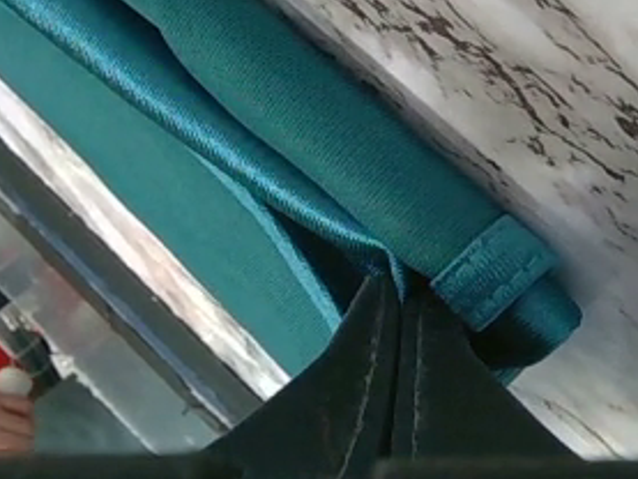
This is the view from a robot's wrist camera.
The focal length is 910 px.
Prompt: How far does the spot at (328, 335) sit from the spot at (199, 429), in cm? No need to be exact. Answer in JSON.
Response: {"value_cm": 38}

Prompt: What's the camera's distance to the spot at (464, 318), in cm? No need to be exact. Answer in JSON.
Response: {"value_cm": 13}

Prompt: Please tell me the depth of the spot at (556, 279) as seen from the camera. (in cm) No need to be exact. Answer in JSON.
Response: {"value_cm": 13}

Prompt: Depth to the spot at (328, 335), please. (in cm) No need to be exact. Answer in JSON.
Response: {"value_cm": 17}

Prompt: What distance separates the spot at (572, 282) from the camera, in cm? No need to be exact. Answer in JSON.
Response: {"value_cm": 12}

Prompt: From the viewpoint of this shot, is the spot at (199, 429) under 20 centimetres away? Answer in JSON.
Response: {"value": false}

